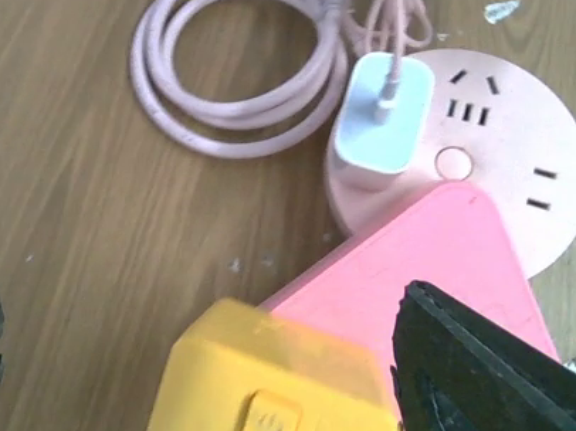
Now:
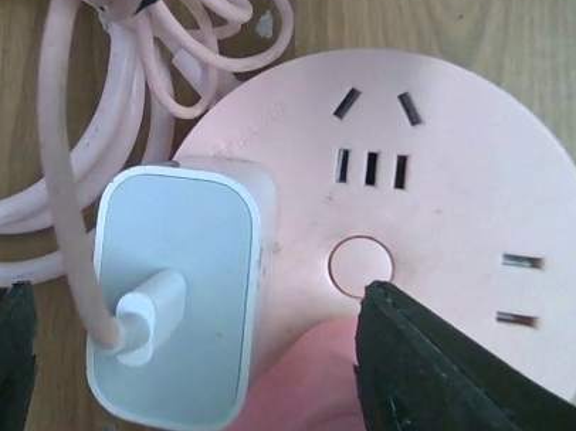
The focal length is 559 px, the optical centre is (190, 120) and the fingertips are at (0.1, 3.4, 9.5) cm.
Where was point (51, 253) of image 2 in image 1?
[257, 141]
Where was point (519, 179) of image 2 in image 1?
[549, 130]
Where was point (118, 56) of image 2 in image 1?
[329, 32]
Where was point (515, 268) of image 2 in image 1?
[540, 176]
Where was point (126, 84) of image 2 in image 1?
[329, 49]
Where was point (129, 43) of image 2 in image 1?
[335, 28]
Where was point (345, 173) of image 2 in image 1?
[452, 112]
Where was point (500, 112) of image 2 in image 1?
[542, 95]
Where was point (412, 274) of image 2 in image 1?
[482, 171]
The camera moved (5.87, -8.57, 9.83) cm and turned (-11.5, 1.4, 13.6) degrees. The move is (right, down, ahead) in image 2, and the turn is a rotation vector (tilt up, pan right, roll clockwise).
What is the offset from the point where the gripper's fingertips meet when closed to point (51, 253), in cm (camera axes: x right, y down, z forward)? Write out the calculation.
In image 1: (257, 141)
Lens distortion: small
Corrected for the turn = (257, 141) rotated by (11.5, -1.4, -13.6) degrees = (234, 14)
Shift in y = 14 − 253 = -239 px
Pixels from centre = 14 − 120 = -106 px
Depth = (focal length × move down − pixels from centre × move ahead) / shift = (559 × (-8.57) − (-106) × 9.83) / (-239) = (-4790.63 − (-1041.98)) / (-239) = -3748.65 / (-239) = 15.7 cm
Right of the camera = (x − centre x) × depth / focal length = (51 − 190) × 15.7 / 559 = -3.9 cm
Down from the camera = (y − centre y) × depth / focal length = (253 − 120) × 15.7 / 559 = 3.7 cm
Offset = (right, down, depth) − fingertips = (-3.9, 3.7, 15.7) − (0.1, 3.4, 9.5) = (-4.0, 0.3, 6.2) cm
If I closed now, would that point be between the fingertips? no
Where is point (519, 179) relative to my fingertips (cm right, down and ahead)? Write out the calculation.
In image 1: (549, 130)
Lens distortion: small
Corrected for the turn = (549, 130) rotated by (11.5, -1.4, -13.6) degrees = (520, -67)
Shift in y = -67 − 179 = -246 px
Pixels from centre = -67 − 120 = -187 px
Depth = (focal length × move down − pixels from centre × move ahead) / shift = (559 × (-8.57) − (-187) × 9.83) / (-246) = (-4790.63 − (-1838.21)) / (-246) = -2952.42 / (-246) = 12.0 cm
Right of the camera = (x − centre x) × depth / focal length = (519 − 190) × 12.0 / 559 = 7.1 cm
Down from the camera = (y − centre y) × depth / focal length = (179 − 120) × 12.0 / 559 = 1.3 cm
Offset = (right, down, depth) − fingertips = (7.1, 1.3, 12.0) − (0.1, 3.4, 9.5) = (7.0, -2.1, 2.5) cm
If I closed now, would that point be between the fingertips? no
